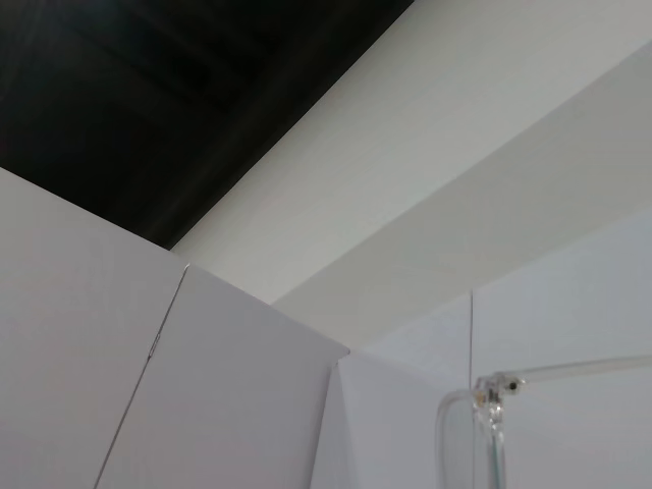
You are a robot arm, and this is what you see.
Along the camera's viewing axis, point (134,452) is 1.00 m out.
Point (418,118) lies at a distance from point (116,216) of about 2.39 m.
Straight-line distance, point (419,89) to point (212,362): 1.05 m.
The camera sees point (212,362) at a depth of 1.14 m.
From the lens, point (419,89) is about 1.80 m away.
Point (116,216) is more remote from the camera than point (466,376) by 2.55 m.
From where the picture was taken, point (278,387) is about 1.21 m away.
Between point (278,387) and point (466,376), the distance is 0.38 m.
